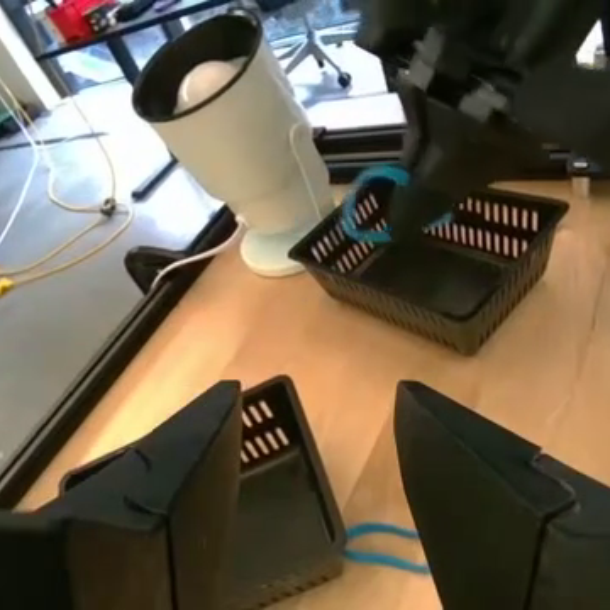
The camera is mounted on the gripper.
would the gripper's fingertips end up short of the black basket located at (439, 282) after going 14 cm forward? yes
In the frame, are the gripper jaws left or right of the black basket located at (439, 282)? left
